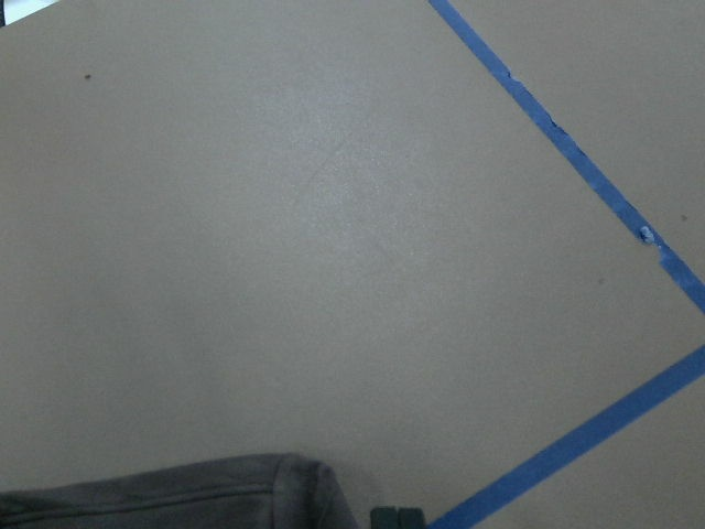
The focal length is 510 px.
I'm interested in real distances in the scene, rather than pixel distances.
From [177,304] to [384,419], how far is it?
12.0 centimetres

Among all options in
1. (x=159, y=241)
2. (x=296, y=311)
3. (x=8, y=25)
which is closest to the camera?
(x=296, y=311)

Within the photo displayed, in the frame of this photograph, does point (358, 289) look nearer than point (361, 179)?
Yes

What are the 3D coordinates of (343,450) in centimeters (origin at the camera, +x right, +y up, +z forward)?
(-0.5, -8.4, 22.9)

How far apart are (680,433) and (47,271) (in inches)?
12.58

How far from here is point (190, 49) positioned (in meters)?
0.325

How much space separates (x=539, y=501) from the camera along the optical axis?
8.45 inches

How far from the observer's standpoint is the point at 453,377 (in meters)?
0.237

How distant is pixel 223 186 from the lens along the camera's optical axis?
0.936 ft

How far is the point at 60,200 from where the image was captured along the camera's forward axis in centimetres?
29.1

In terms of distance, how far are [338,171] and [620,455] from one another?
0.193 meters

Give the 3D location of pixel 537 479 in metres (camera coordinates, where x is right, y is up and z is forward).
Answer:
(0.078, -0.093, 0.218)

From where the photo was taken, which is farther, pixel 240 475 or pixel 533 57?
pixel 533 57

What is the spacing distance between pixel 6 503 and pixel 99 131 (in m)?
0.204

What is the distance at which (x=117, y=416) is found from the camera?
9.60 inches

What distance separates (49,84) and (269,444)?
0.268 meters

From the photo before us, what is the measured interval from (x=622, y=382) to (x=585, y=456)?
3.8 centimetres

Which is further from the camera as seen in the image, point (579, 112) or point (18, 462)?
point (579, 112)

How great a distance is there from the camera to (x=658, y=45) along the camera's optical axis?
0.293 metres

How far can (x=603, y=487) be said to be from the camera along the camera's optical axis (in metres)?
0.215

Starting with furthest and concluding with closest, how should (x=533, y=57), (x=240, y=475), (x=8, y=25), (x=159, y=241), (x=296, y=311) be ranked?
(x=8, y=25) > (x=533, y=57) > (x=159, y=241) > (x=296, y=311) > (x=240, y=475)

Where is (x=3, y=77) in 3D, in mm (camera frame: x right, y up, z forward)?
(-228, 121, 331)

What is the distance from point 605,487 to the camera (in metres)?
0.214
